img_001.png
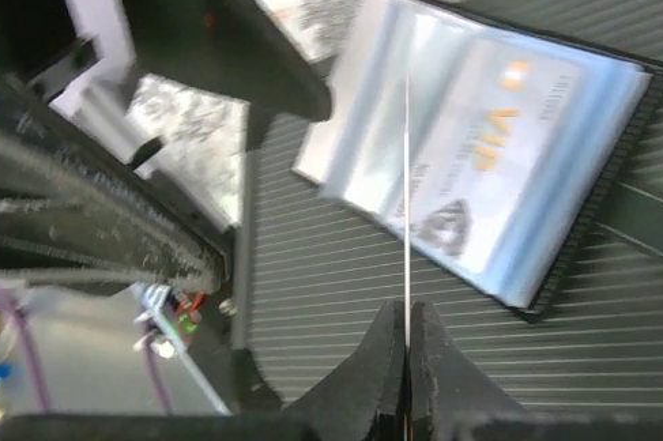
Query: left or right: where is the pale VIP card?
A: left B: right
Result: B: right
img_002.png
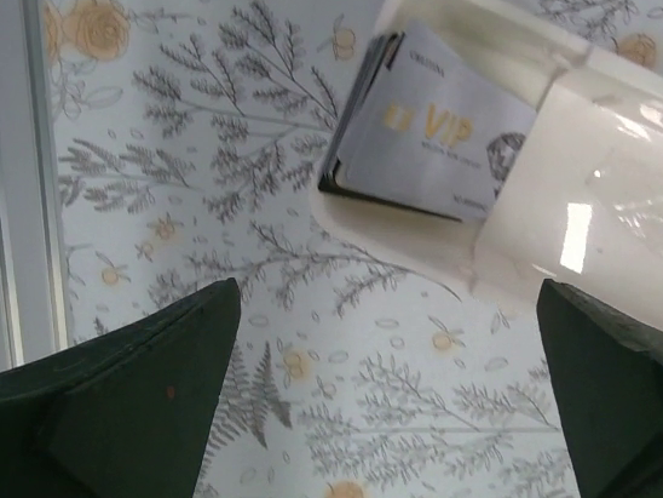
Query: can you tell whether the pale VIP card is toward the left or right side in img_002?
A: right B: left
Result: A: right
